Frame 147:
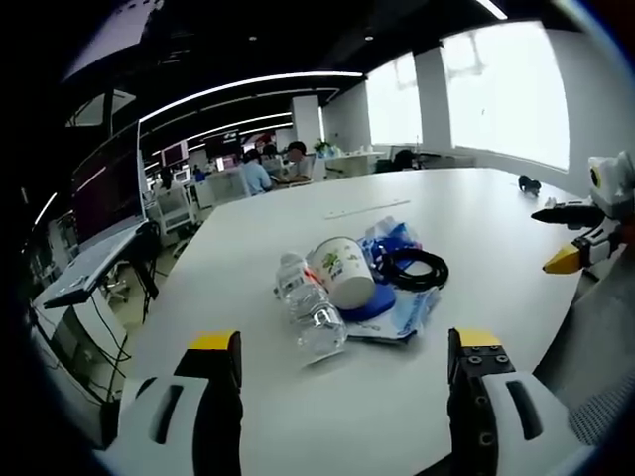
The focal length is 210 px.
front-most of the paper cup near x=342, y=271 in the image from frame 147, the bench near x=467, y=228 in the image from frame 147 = the paper cup
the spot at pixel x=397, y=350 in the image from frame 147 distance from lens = 20 centimeters
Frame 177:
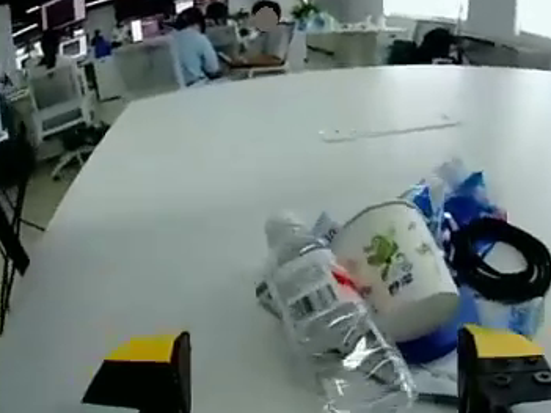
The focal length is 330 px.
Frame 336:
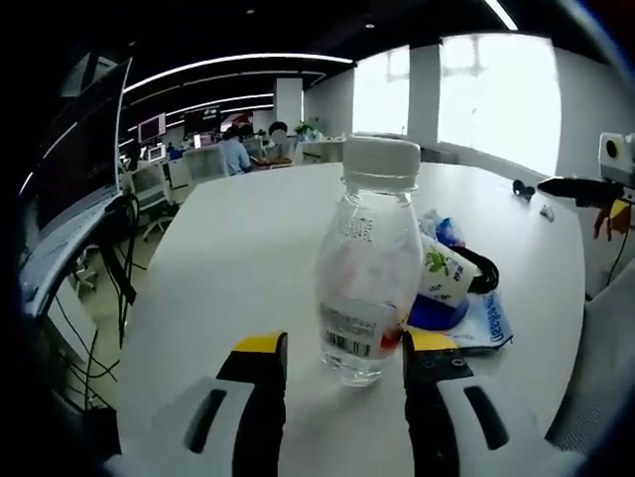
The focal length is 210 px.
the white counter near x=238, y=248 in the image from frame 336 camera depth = 33 centimeters
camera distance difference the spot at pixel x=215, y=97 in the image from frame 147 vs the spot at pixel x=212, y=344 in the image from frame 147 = 318 centimeters
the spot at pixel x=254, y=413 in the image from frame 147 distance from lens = 14 centimeters
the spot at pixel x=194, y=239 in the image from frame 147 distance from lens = 59 centimeters
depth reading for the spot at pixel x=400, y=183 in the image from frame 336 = 8 centimeters
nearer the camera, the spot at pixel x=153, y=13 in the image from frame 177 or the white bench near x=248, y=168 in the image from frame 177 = the white bench near x=248, y=168 in the image from frame 177
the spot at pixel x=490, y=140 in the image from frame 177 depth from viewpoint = 49 centimeters
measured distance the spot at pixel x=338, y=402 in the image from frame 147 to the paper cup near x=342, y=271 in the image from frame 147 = 14 centimeters
